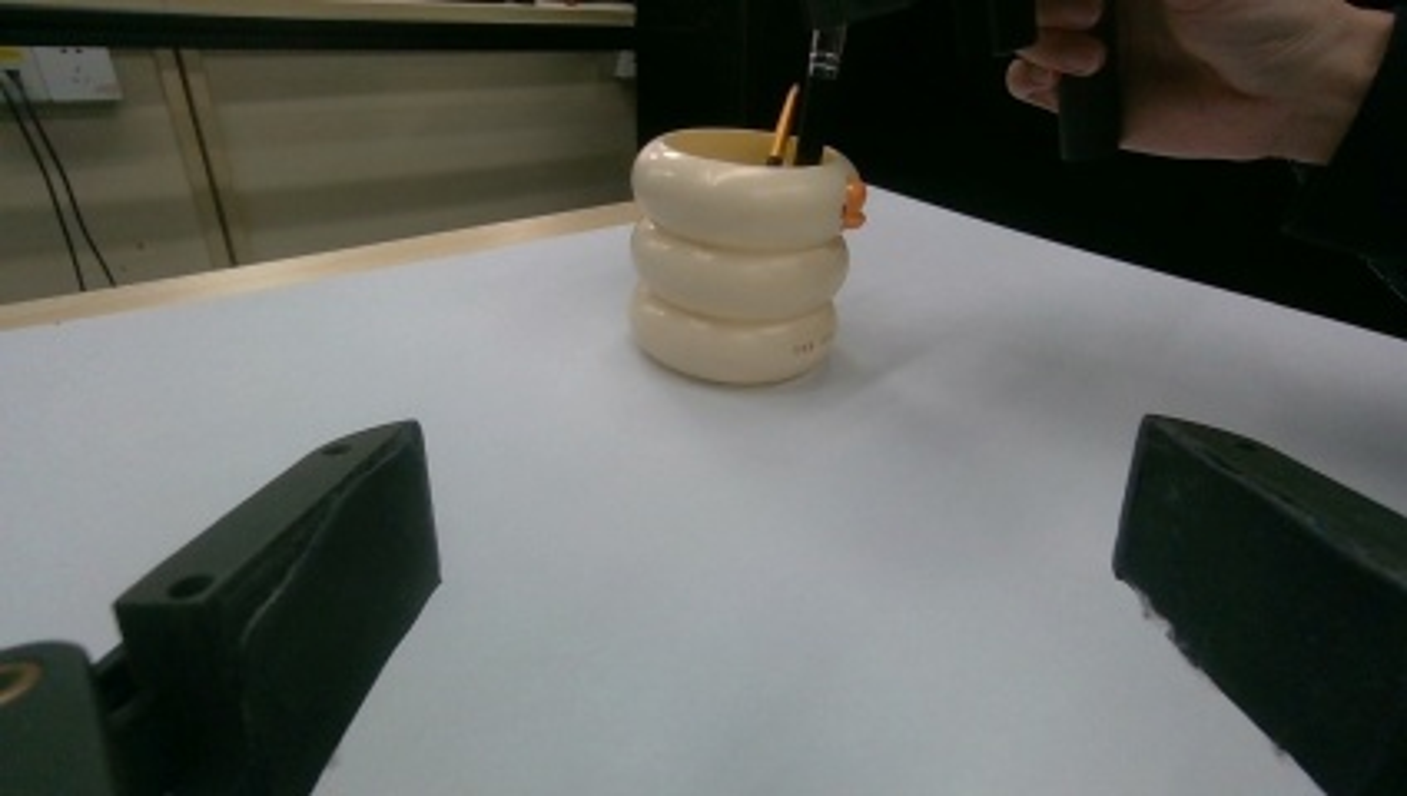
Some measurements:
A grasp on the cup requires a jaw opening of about 95mm.
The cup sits 302mm from the camera.
